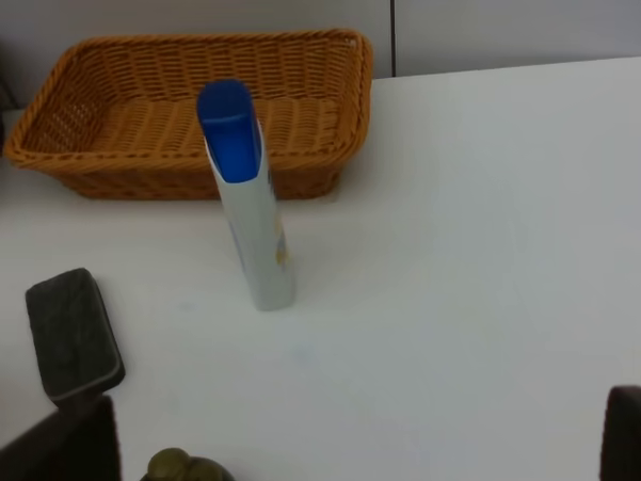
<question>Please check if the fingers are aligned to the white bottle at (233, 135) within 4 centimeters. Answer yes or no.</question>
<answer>no</answer>
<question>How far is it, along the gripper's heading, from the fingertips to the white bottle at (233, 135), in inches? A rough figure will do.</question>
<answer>10</answer>
